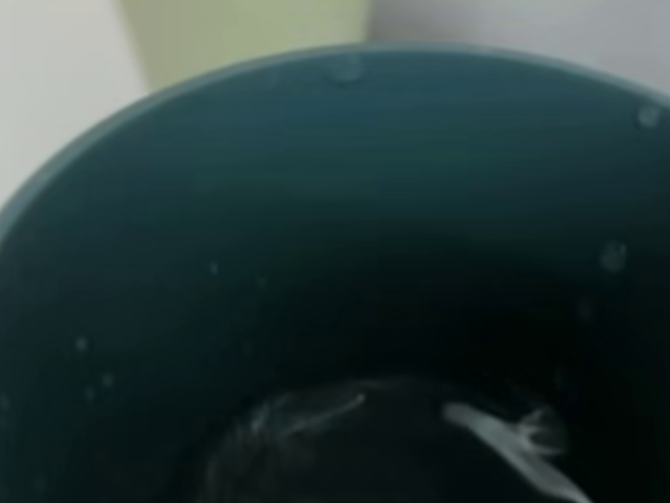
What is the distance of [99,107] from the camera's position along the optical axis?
33.4 cm

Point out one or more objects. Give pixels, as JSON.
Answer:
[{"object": "teal cup", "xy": [393, 272]}]

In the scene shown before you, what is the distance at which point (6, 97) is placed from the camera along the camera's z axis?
13.24 inches

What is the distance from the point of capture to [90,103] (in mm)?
335

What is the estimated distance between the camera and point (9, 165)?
311 mm

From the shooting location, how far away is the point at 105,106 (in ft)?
1.094

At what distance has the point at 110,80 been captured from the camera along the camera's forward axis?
345 millimetres
